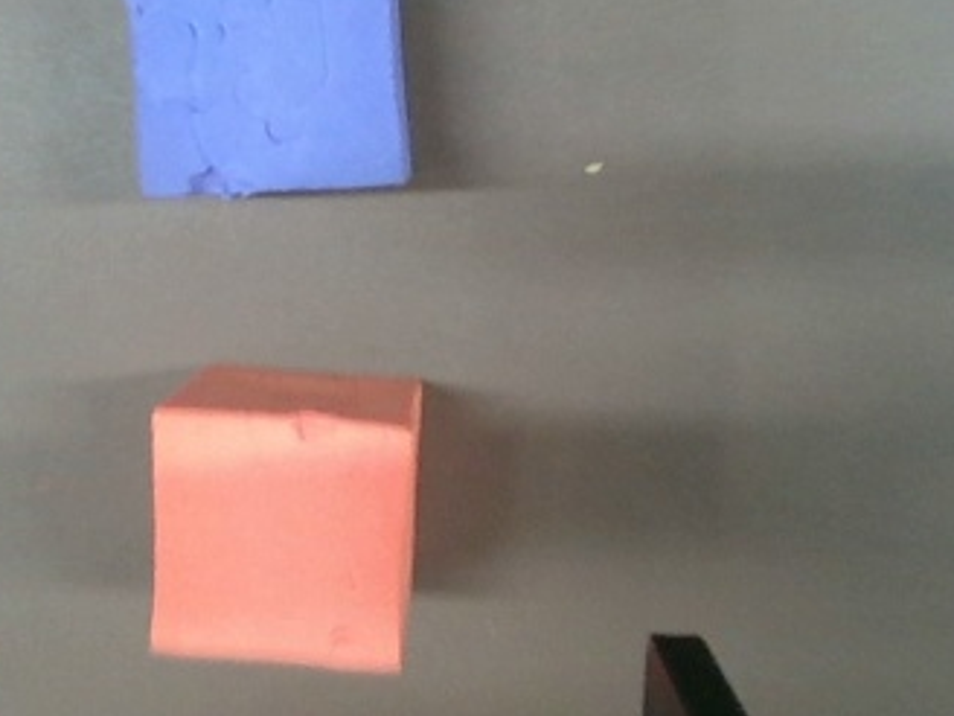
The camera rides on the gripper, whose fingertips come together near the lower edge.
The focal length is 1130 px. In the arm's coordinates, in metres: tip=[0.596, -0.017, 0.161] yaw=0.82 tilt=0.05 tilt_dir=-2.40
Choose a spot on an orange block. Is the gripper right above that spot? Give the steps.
Orange block: pixel (286, 516)
Going straight down, the gripper lands at: (361, 498)
Gap right in the image ≈ -0.018 m
Gap up in the image ≈ -0.004 m
Image right, in the arm's axes = (cos(yaw), sin(yaw)) = (cos(0.82), sin(0.82)) = (0.682, 0.731)
Image up, in the arm's axes = (-sin(yaw), cos(yaw)) = (-0.731, 0.682)
Move = gap right * image right + gap up * image up = -0.018 * (0.682, 0.731) + (-0.004) * (-0.731, 0.682) = (-0.009, -0.016) m
New position = tip + move = (0.596, -0.017) + (-0.009, -0.016) = (0.587, -0.033) m
Distance to move = sqrt((-0.009)^2 + (-0.016)^2) = 0.018 m
Lined up (within 0.02 m)? 0.018 < 0.02, so yes
